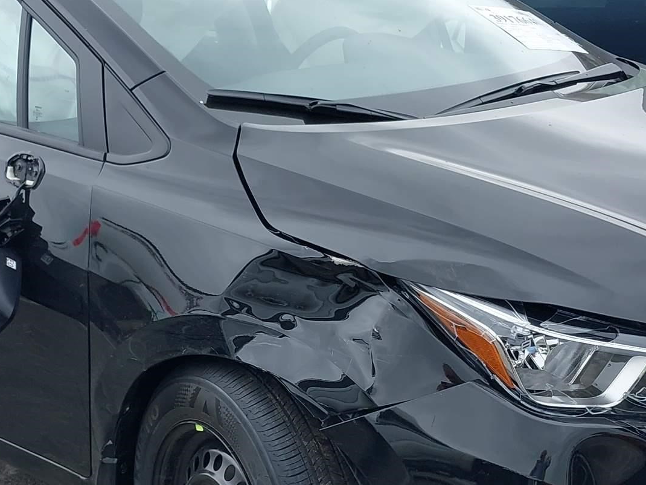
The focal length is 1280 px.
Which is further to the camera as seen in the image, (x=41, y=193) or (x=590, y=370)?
(x=41, y=193)

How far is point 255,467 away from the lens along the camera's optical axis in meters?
2.24

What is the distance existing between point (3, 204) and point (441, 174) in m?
0.97

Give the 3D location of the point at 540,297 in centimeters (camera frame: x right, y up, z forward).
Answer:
(35, -9, 205)

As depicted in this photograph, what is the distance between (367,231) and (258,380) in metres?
0.33

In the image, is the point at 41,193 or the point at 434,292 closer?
the point at 434,292

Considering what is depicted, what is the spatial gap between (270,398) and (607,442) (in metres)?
0.61

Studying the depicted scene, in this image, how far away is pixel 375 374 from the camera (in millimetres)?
2096

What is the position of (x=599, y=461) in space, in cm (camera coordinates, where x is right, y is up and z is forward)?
(42, -33, 195)

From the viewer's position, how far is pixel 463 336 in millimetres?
2053

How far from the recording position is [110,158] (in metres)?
2.59

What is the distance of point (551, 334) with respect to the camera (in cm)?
202

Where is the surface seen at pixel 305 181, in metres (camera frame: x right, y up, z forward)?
(-0.03, 0.11, 2.34)

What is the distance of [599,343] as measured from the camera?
6.59 feet

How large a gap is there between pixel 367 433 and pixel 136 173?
2.52ft

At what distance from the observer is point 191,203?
2422 millimetres

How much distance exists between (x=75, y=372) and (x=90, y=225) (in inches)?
12.5

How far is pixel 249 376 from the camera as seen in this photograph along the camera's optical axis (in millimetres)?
2284

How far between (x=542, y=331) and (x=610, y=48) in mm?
3676

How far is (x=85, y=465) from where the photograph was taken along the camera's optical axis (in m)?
2.69
